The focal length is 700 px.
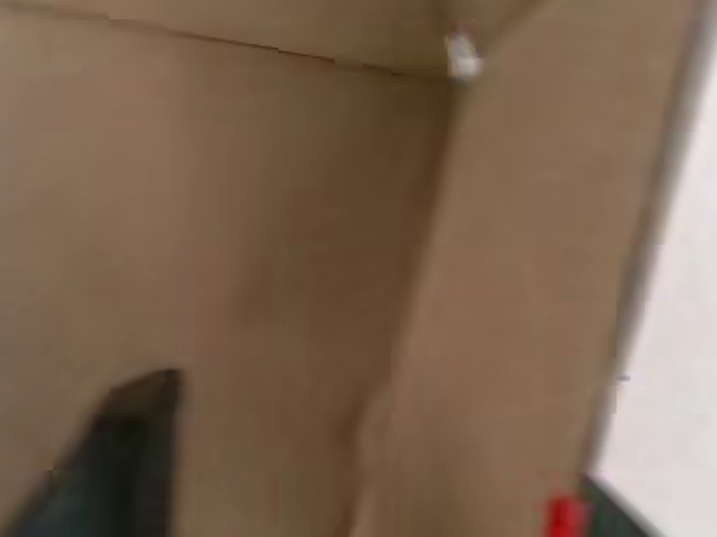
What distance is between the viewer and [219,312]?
0.106 metres

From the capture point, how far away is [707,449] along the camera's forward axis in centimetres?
15.5

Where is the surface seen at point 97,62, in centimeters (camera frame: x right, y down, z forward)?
(-3.9, -3.1, 10.1)

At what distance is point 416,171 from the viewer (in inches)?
4.74

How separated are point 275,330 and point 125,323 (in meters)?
0.024

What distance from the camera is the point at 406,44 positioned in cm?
11.7

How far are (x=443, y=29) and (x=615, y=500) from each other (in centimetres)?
7.6

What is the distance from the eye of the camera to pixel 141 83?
0.344ft

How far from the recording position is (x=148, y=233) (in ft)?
0.336

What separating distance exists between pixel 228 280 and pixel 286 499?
3.5 centimetres

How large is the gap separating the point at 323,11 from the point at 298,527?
0.079 m

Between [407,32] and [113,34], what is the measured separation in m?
0.046

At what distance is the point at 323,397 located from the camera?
4.32 inches

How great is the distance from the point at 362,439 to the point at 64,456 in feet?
0.153

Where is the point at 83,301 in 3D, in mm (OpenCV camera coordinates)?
(-39, 5, 95)

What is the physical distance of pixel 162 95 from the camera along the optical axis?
106mm

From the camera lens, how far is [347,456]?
110mm

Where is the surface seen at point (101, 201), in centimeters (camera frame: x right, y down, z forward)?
(-3.8, -1.0, 9.9)
